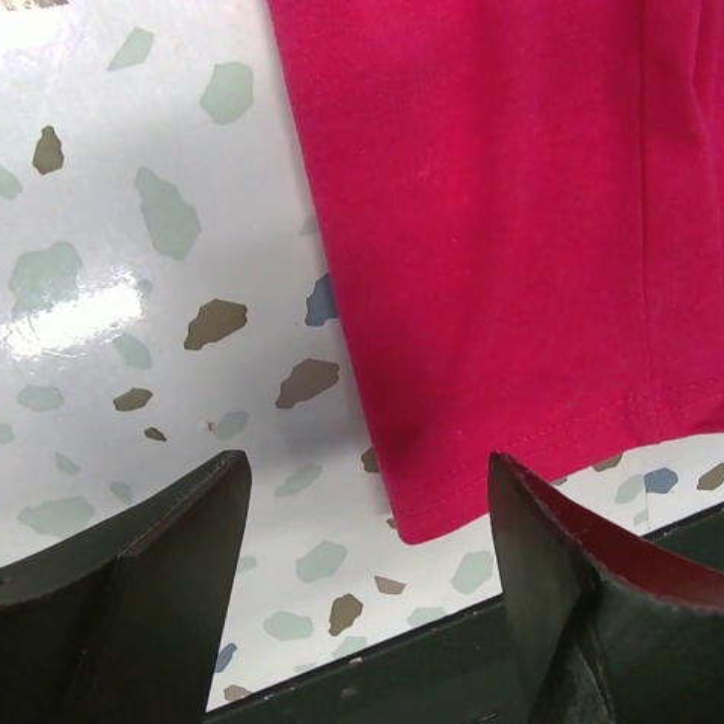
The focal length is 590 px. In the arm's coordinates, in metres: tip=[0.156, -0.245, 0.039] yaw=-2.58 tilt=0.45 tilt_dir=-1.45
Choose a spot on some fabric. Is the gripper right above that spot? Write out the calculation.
Fabric: at (595, 207)
Going straight down, the gripper lands at: (348, 404)
Gap right in the image ≈ 0.070 m
Gap up in the image ≈ 0.057 m
Image right, in the arm's axes = (cos(yaw), sin(yaw)) = (cos(-2.58), sin(-2.58)) = (-0.846, -0.533)
Image up, in the arm's axes = (-sin(yaw), cos(yaw)) = (0.533, -0.846)
Move = gap right × image right + gap up × image up = 0.070 × (-0.846, -0.533) + 0.057 × (0.533, -0.846) = (-0.029, -0.086) m
New position = tip + move = (0.156, -0.245) + (-0.029, -0.086) = (0.127, -0.331) m
Distance to move = √((-0.029)² + (-0.086)²) = 0.091 m
Lined up (within 0.02 m)? 0.091 ≥ 0.02, so no
